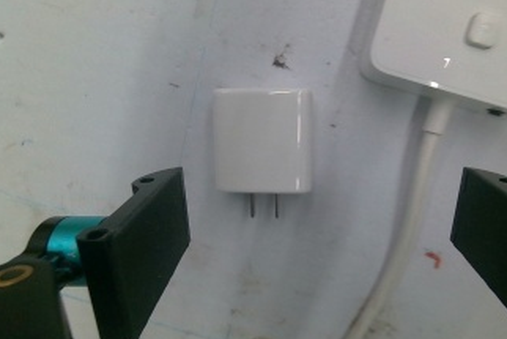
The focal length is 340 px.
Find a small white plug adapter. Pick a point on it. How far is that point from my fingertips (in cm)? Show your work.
Where the fingertips would meet: pixel (319, 205), depth ≈ 11.4 cm
Small white plug adapter: pixel (262, 139), depth ≈ 16.2 cm
Ahead = object depth - fingertip depth = 16.2 - 11.4 = 4.8 cm
Right of the fingertips ≈ -2.3 cm
Down from the fingertips ≈ -2.8 cm
Distance = sqrt(ahead^2 + right^2 + down^2) = sqrt(4.8^2 + (-2.3)^2 + (-2.8)^2) = 6.0 cm
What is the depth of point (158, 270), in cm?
8.8
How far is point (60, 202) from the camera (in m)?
0.203
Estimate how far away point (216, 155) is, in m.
0.166
